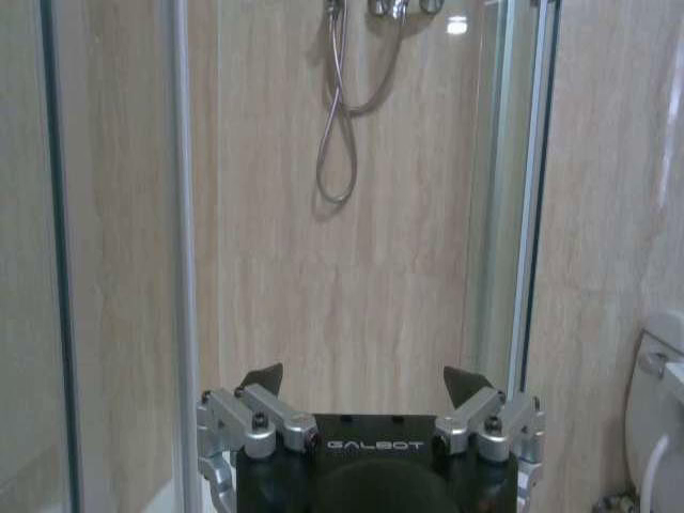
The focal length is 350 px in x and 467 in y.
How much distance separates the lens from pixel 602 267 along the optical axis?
36.56 inches

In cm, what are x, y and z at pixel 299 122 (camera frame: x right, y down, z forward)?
(-14.7, -31.9, 106.2)

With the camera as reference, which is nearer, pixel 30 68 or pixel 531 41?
pixel 30 68

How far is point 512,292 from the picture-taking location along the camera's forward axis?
0.598 metres

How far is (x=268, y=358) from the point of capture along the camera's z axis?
1.132 meters

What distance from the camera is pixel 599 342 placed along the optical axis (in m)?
0.938

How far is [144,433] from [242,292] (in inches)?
15.77

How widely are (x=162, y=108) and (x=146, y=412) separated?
2.468 ft

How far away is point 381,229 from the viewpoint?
104.5 cm

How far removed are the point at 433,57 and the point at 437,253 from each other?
42.2 cm

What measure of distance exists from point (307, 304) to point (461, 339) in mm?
473

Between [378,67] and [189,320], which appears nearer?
[189,320]

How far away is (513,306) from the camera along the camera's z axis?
592 millimetres

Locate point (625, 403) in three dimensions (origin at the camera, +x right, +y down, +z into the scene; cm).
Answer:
(74.3, 28.5, 92.6)

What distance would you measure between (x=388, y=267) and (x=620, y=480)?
2.497 ft

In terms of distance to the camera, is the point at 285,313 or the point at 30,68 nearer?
the point at 30,68

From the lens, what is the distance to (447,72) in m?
0.986

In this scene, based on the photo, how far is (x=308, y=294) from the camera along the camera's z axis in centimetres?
109.4

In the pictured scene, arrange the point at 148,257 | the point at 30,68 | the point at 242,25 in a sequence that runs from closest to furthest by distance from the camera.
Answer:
the point at 30,68
the point at 148,257
the point at 242,25

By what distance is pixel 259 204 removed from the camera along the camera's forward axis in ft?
3.608

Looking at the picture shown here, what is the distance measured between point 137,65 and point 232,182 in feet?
1.224

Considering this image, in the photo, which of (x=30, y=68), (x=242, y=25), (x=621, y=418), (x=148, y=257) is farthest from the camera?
(x=242, y=25)

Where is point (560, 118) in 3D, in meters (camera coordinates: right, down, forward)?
(0.561, -0.284, 0.915)
